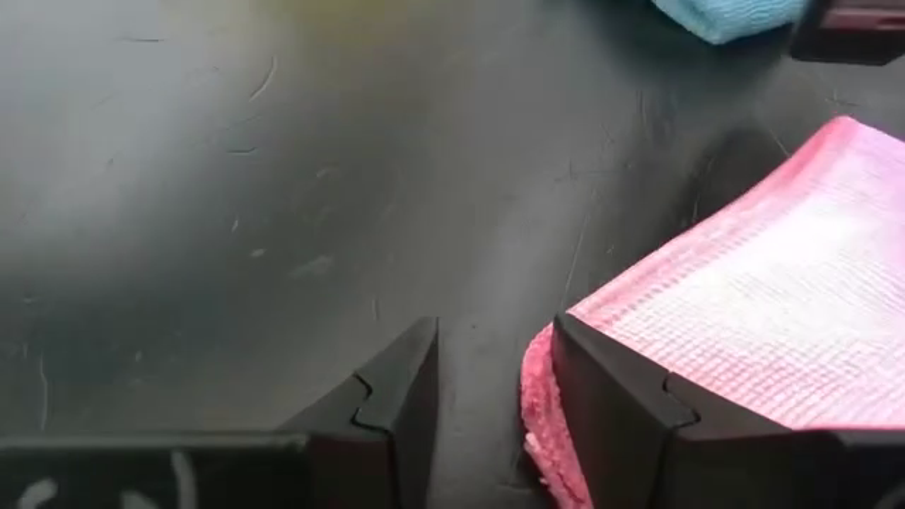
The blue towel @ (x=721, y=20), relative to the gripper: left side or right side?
right
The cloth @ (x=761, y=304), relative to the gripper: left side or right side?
right
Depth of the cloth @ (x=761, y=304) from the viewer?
0.111 meters
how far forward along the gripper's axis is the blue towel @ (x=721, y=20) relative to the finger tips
0.091 meters
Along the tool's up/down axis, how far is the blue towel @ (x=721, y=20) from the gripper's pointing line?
up 0.081 meters
